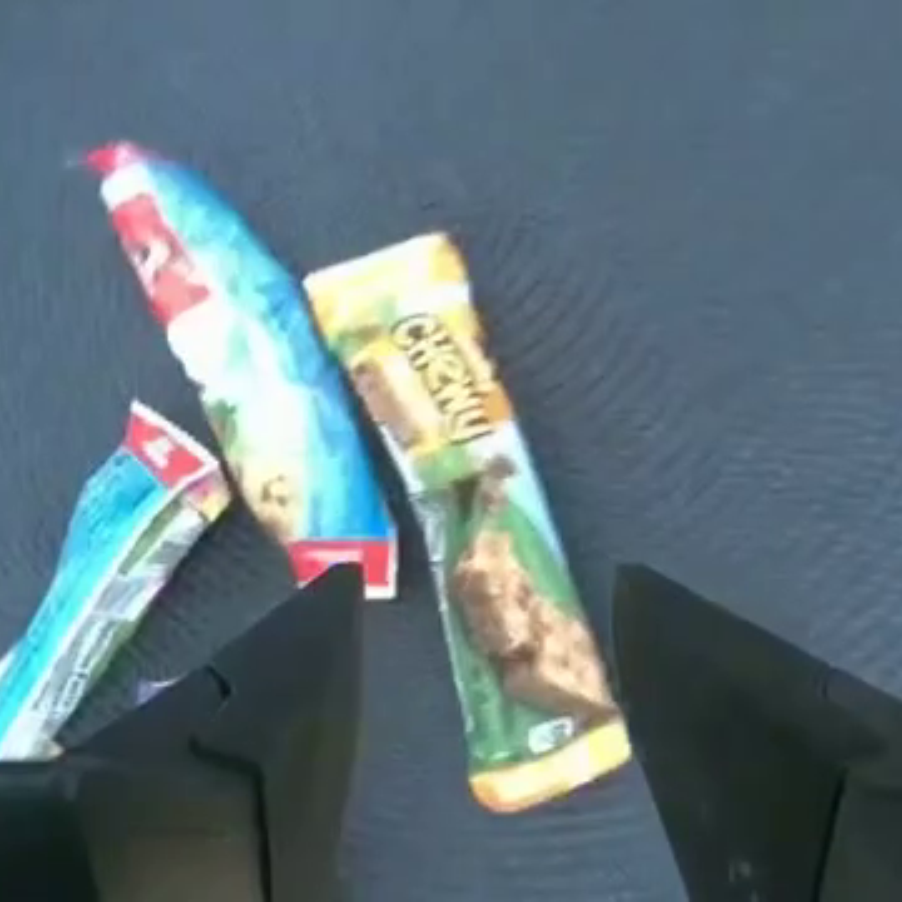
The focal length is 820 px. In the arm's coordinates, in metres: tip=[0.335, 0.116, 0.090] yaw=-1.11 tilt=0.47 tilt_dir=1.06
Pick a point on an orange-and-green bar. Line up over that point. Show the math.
Orange-and-green bar: at (479, 542)
Going straight down, the gripper lands at: (555, 544)
Offset right in the image ≈ -0.018 m
Offset up in the image ≈ 0.000 m
Image right, in the arm's axes = (cos(yaw), sin(yaw)) = (cos(-1.11), sin(-1.11)) = (0.445, -0.896)
Image up, in the arm's axes = (-sin(yaw), cos(yaw)) = (0.896, 0.445)
Move = offset right · image right + offset up · image up = -0.018 · (0.445, -0.896) + 0.000 · (0.896, 0.445) = (-0.008, 0.016) m
Target = tip + move = (0.335, 0.116) + (-0.008, 0.016) = (0.327, 0.132) m
Distance to move = √((-0.008)² + 0.016²) = 0.018 m
Lined up to begin with (within 0.02 m)? 0.018 < 0.02, so yes
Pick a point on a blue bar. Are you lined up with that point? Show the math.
Blue bar: at (234, 399)
Going straight down, the gripper lands at: (555, 544)
Offset right in the image ≈ -0.081 m
Offset up in the image ≈ 0.036 m
Image right, in the arm's axes = (cos(yaw), sin(yaw)) = (cos(-1.11), sin(-1.11)) = (0.445, -0.896)
Image up, in the arm's axes = (-sin(yaw), cos(yaw)) = (0.896, 0.445)
Move = offset right · image right + offset up · image up = -0.081 · (0.445, -0.896) + 0.036 · (0.896, 0.445) = (-0.004, 0.089) m
Target = tip + move = (0.335, 0.116) + (-0.004, 0.089) = (0.331, 0.205) m
Distance to move = √((-0.004)² + 0.089²) = 0.089 m
Lined up (within 0.02 m)? 0.089 ≥ 0.02, so no
